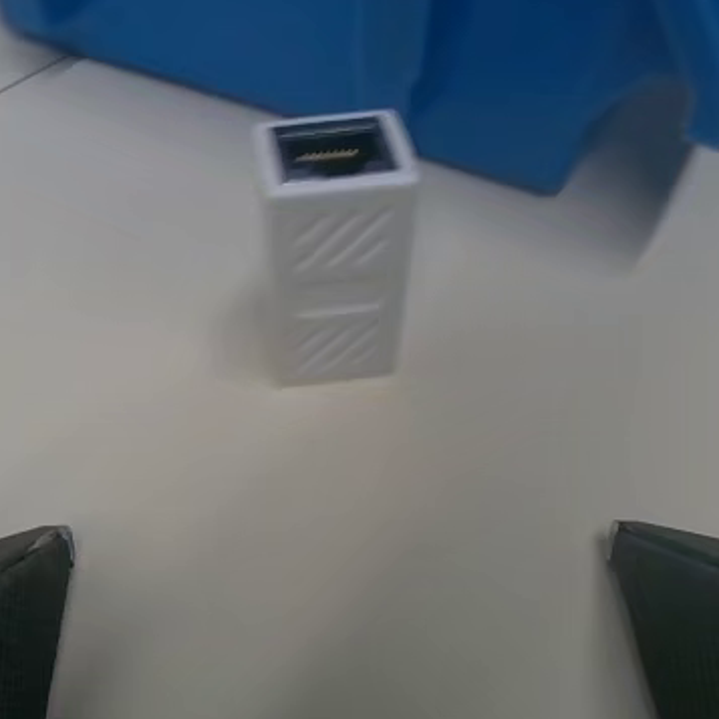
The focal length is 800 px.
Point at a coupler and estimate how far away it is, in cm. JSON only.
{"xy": [333, 244], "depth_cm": 10.7}
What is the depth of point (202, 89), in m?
0.184
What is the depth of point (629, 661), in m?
0.097
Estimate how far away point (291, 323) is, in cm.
11.6
